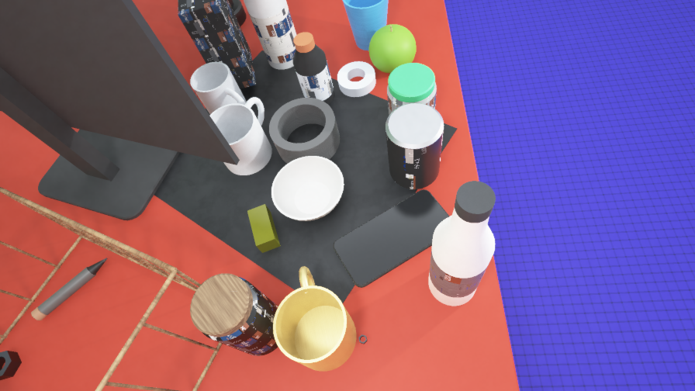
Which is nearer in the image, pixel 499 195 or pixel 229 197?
pixel 229 197

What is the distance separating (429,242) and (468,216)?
0.225m

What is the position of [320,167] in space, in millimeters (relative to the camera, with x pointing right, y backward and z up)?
(-40, -609, 43)

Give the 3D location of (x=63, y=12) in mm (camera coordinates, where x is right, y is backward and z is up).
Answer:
(-244, -347, 158)

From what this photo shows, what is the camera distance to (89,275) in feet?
1.924

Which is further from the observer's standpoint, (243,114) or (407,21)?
(407,21)

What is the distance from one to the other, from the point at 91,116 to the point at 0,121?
0.450m

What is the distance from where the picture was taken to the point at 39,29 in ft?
1.258

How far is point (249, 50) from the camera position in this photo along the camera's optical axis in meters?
0.778

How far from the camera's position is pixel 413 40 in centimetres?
66.6

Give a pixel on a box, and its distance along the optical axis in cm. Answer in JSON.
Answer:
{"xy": [219, 36], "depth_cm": 64.5}

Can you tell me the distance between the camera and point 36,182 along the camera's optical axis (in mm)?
707

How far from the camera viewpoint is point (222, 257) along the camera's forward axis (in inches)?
23.00

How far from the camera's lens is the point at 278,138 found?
24.13 inches

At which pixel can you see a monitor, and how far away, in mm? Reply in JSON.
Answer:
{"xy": [101, 93], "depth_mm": 459}

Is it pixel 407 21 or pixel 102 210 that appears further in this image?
pixel 407 21

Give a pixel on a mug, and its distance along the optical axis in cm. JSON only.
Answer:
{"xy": [314, 326], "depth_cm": 51.2}

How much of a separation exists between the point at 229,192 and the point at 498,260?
0.868 m

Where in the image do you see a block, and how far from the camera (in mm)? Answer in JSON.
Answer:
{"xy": [263, 228], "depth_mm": 566}

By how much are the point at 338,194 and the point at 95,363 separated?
0.396 m

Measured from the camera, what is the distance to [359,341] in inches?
19.51
